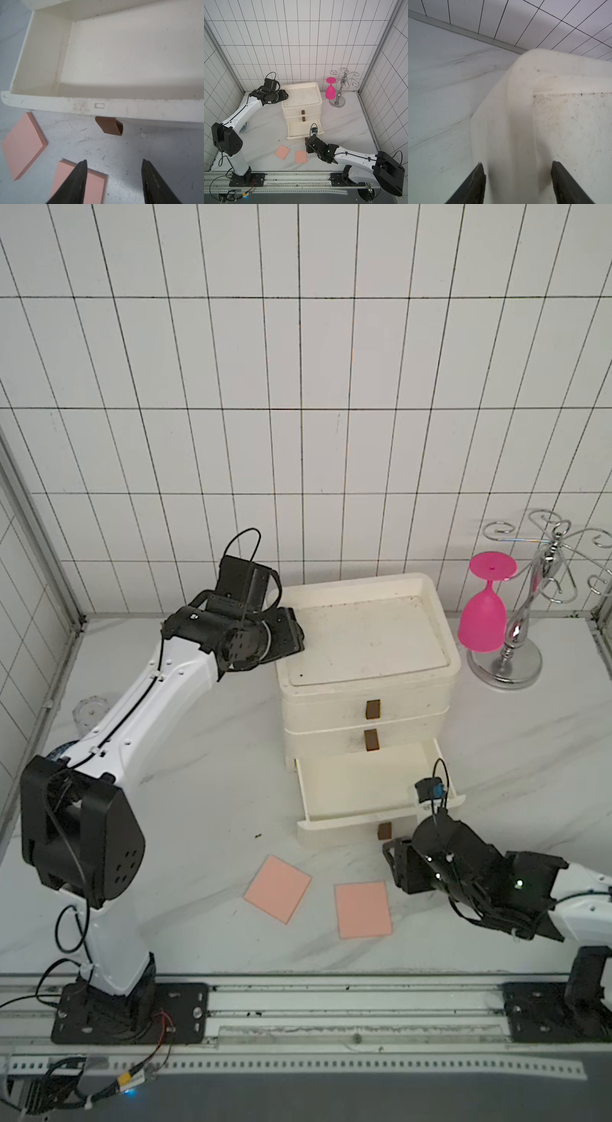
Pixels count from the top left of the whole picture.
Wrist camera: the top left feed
The Euclidean distance from the gripper fingertips to the bottom drawer at (x=132, y=104) is 5 cm.
